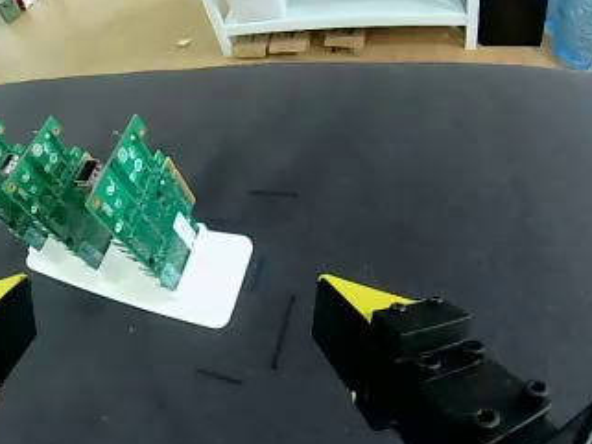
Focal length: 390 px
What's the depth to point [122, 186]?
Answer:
About 0.199 meters.
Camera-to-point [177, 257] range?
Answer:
About 0.277 meters.
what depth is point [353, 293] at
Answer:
About 0.104 meters.
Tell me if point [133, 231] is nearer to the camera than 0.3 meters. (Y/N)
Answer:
Y.
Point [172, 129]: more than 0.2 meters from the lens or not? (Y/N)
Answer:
Y.
